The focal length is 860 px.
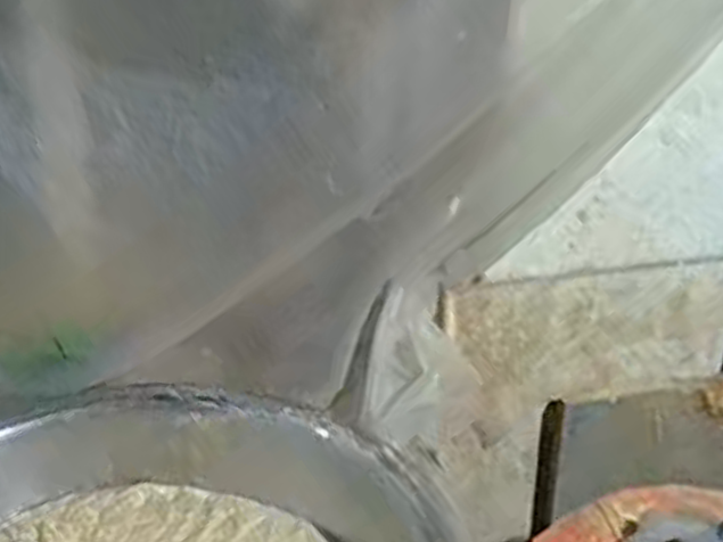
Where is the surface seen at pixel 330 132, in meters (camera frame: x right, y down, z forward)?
(-0.044, -0.163, 1.097)

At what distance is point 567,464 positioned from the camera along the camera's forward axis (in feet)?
3.741

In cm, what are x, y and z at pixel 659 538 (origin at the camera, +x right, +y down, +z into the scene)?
(28.1, 26.3, 89.9)

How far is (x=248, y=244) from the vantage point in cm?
113.5

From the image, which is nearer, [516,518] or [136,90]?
[136,90]

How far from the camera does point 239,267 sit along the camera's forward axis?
114.7cm

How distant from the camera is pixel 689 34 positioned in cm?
95.0

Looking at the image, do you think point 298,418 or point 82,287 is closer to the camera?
point 298,418

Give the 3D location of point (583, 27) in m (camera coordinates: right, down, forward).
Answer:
(0.195, -0.221, 0.924)

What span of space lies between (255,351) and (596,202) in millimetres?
406

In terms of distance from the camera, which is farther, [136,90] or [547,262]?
[547,262]

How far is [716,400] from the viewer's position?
1162mm

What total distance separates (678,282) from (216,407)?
555 mm

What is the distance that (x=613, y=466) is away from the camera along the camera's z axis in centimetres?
115.4

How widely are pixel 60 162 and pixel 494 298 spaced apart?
52.4 cm

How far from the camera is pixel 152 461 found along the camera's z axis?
3.173ft

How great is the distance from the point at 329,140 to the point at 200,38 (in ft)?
0.741

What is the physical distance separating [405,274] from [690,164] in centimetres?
33.3

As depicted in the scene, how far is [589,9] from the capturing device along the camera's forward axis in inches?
36.21

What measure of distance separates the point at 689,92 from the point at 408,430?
45.6 centimetres

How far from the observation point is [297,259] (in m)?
0.969
